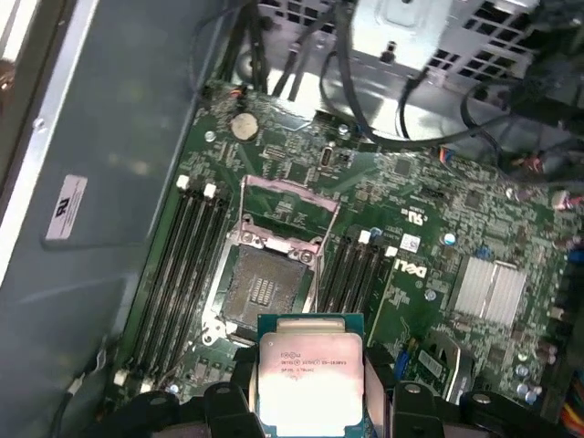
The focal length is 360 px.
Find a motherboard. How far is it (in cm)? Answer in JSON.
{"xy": [290, 216], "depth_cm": 27.5}
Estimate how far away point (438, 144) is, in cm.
26.6
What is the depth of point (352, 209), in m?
0.28
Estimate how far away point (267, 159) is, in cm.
27.6
